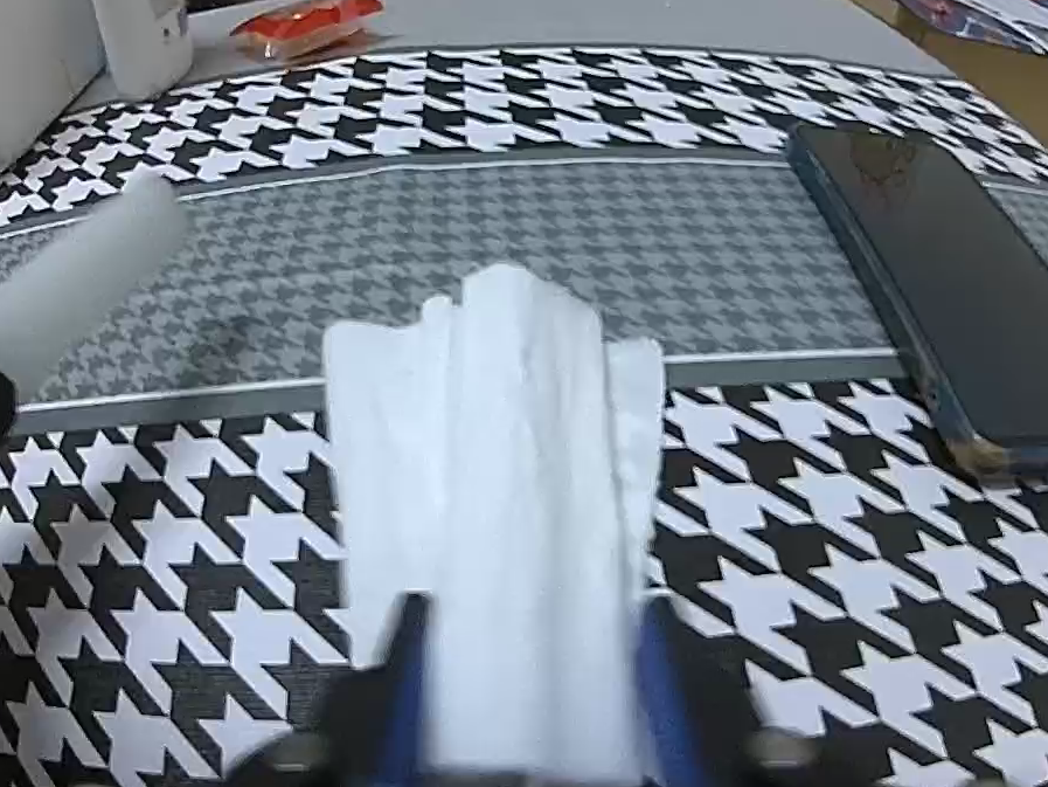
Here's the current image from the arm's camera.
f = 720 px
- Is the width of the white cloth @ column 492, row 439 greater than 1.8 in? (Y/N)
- Y
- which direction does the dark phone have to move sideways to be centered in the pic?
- left
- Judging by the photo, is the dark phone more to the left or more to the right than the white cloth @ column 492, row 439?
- right
